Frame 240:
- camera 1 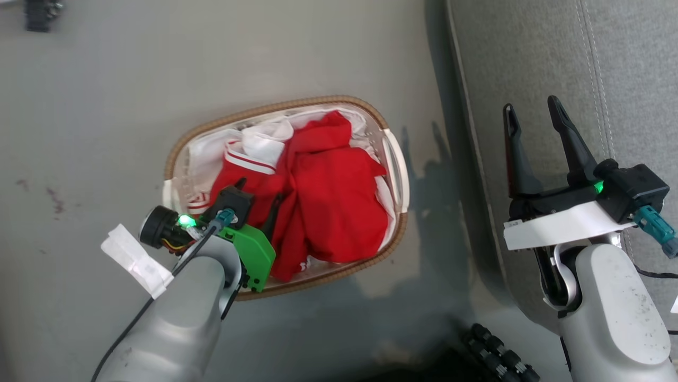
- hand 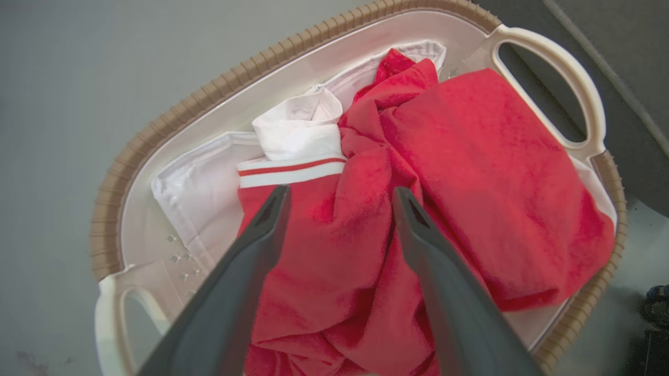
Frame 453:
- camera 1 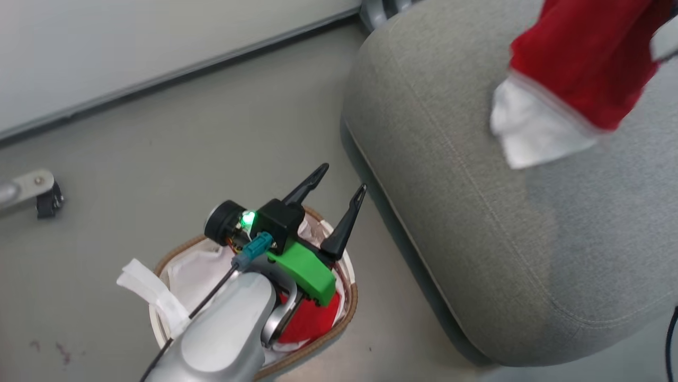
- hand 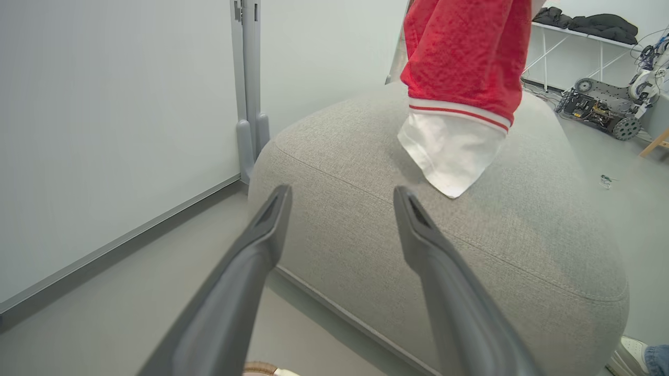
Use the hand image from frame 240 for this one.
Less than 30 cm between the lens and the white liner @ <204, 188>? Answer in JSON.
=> {"value": true}
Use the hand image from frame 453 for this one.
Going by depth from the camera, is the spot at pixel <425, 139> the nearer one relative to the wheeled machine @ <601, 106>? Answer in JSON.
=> {"value": true}
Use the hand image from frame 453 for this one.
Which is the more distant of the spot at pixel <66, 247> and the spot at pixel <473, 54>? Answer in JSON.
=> {"value": "spot at pixel <66, 247>"}
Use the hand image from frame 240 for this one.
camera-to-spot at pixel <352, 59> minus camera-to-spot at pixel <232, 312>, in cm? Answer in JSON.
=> {"value_cm": 14.2}
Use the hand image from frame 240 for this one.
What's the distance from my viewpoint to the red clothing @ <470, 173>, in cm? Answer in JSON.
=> {"value_cm": 14.2}
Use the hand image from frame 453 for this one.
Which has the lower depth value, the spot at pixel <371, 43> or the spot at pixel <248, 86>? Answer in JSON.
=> {"value": "spot at pixel <248, 86>"}
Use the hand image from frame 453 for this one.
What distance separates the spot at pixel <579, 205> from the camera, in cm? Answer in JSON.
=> {"value_cm": 34.4}
